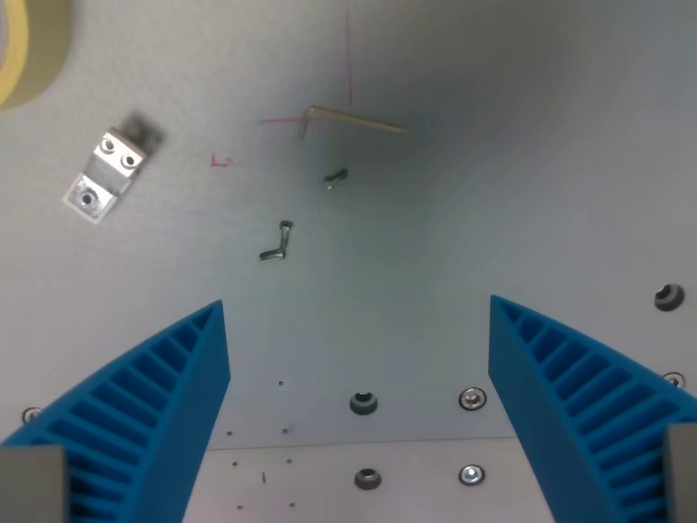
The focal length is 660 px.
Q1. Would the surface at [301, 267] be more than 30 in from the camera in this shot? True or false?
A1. False

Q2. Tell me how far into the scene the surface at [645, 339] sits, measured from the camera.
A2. 16.2 in

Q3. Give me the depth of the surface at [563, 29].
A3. 13.4 in

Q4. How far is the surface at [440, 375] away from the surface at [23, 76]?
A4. 11.1 in

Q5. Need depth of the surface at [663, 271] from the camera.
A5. 15.5 in

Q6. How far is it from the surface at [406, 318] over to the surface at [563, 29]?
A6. 7.1 in

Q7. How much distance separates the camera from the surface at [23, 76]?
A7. 12.1 in

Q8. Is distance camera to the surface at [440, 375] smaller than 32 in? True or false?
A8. True

